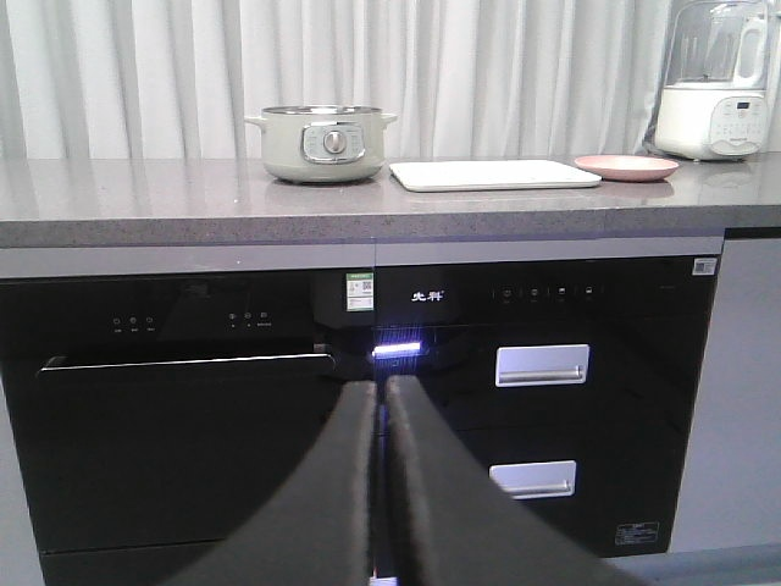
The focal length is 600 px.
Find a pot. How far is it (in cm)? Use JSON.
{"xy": [313, 143], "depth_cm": 110.0}
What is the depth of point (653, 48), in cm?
153.5
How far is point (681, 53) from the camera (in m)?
1.493
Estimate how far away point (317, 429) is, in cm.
105.0
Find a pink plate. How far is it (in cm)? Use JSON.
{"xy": [619, 167], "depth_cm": 118.2}
